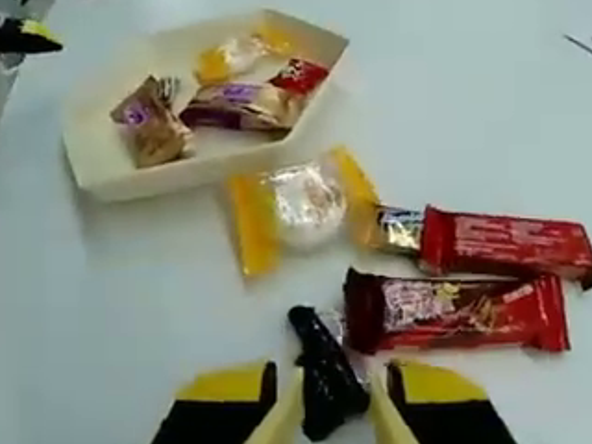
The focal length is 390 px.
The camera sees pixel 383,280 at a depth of 0.155 meters.
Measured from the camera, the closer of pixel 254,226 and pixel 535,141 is pixel 254,226.
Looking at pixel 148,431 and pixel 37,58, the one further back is pixel 37,58.
